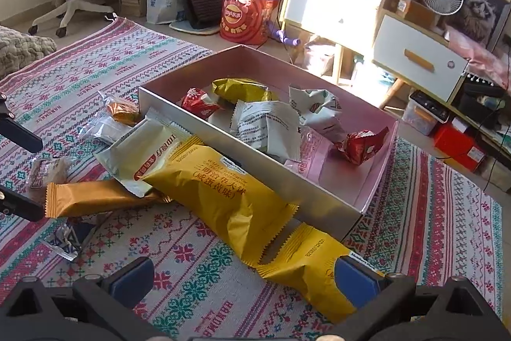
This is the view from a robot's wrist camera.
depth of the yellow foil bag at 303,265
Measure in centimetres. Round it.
18 cm
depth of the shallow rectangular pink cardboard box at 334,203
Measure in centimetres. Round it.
22 cm
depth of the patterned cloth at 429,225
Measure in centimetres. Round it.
28 cm
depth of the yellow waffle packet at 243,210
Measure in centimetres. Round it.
21 cm
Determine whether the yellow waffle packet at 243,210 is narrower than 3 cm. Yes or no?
No
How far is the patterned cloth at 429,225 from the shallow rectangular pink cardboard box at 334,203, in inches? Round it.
6 in
